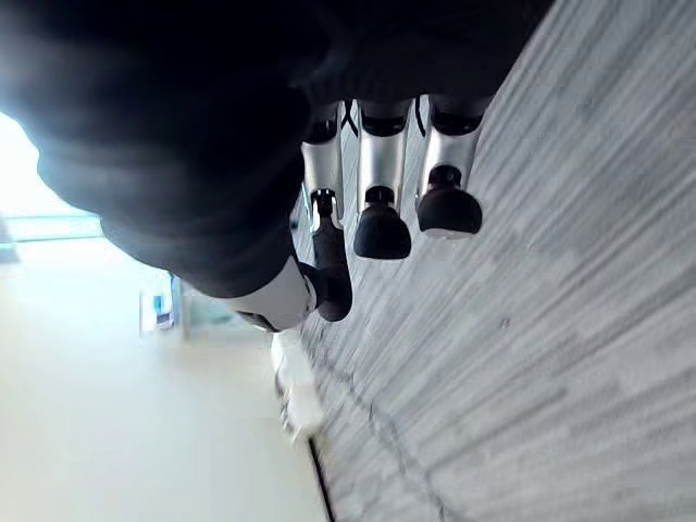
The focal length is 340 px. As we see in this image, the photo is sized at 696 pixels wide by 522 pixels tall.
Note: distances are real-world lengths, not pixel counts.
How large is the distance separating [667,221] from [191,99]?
68.3 cm

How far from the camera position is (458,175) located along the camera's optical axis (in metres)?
0.13

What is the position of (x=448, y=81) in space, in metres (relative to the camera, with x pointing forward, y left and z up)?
(0.092, -0.031, 0.052)

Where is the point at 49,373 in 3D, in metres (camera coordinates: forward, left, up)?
(1.719, 1.412, -0.483)

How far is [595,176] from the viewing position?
0.57m

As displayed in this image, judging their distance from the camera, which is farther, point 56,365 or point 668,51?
point 56,365

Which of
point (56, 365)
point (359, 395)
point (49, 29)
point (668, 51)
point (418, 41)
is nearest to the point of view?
point (49, 29)

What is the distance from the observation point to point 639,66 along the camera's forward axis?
0.50 meters

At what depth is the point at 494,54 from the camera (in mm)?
90

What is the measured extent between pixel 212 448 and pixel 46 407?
79.7 centimetres

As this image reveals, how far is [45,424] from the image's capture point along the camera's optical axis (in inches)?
61.09

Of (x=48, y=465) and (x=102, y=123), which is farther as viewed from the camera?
(x=48, y=465)

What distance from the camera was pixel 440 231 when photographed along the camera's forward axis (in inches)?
5.22

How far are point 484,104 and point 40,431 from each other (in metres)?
2.09

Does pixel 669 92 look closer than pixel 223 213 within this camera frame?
No

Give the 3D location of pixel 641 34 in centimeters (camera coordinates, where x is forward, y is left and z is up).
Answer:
(49.3, -45.3, 35.6)

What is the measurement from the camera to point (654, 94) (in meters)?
0.49

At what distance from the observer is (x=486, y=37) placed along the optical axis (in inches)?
3.38

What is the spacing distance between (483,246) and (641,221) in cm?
28.3

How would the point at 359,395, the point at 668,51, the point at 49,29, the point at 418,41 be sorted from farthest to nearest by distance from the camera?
the point at 359,395, the point at 668,51, the point at 418,41, the point at 49,29

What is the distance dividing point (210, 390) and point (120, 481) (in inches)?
20.30

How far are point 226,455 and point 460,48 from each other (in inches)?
73.08

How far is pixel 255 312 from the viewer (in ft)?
0.36
